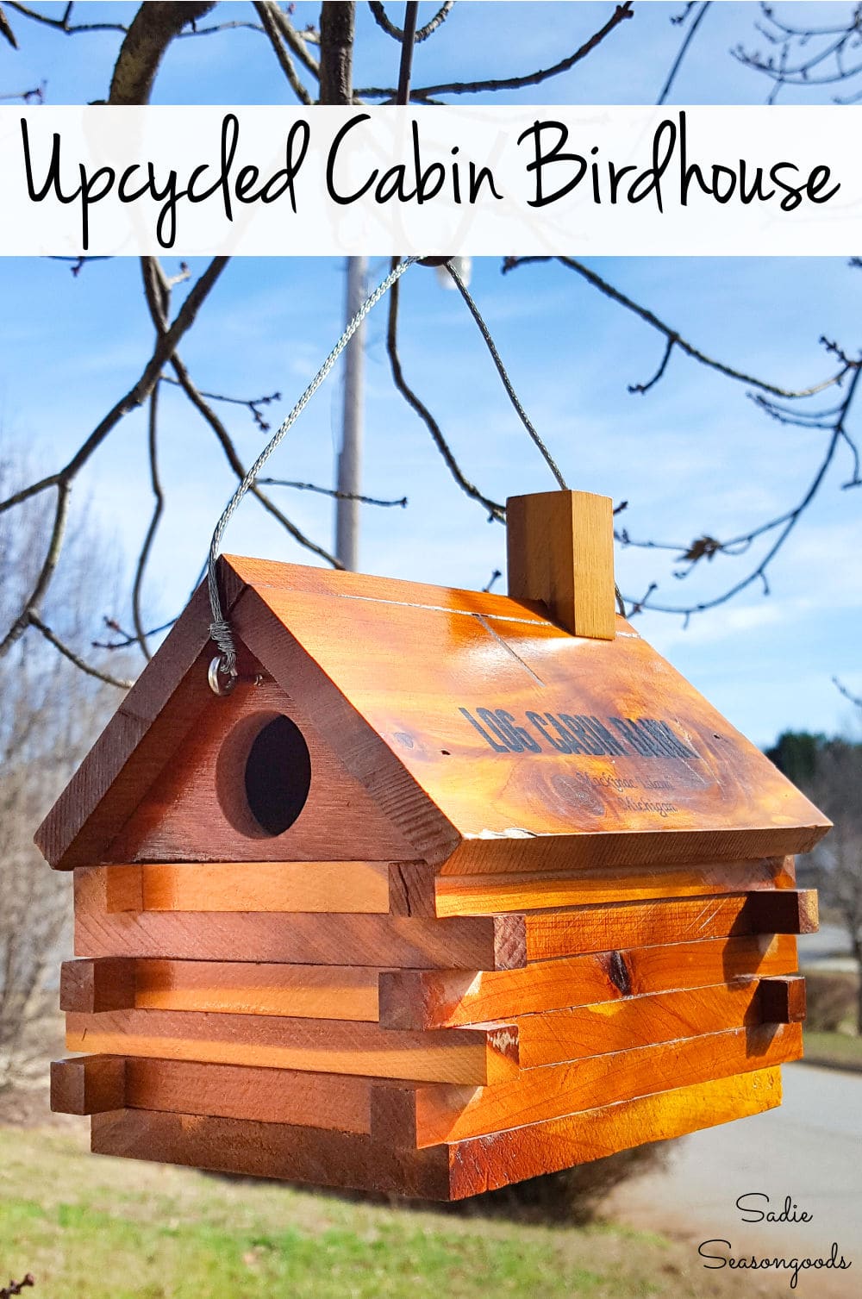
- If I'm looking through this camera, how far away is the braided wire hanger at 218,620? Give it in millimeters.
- Depth: 570 mm.
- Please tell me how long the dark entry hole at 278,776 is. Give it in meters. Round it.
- Looks like 0.04 m.
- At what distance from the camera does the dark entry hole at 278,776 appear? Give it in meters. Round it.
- Approximately 0.63 m.
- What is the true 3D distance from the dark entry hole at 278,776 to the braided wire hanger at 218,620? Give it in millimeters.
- Approximately 82 mm.
